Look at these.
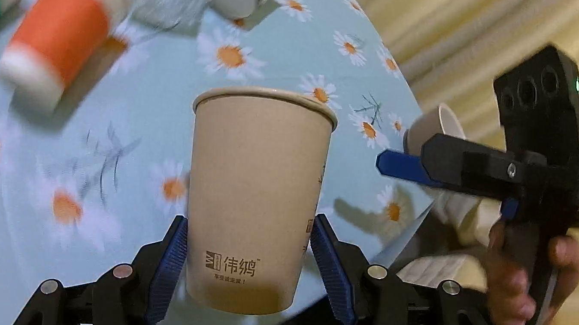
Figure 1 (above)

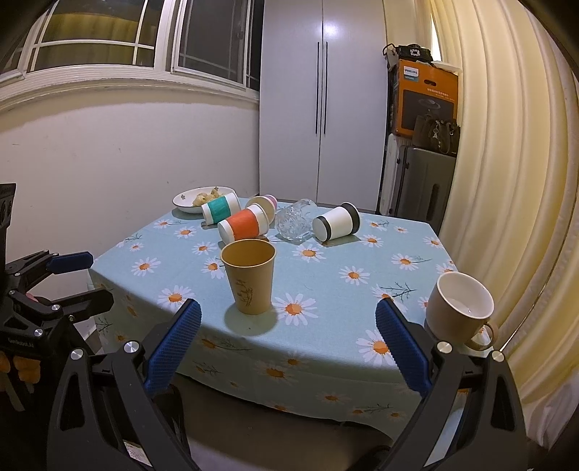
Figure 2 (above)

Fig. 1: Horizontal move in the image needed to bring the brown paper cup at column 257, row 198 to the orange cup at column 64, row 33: left.
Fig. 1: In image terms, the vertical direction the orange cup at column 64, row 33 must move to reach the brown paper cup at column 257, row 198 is down.
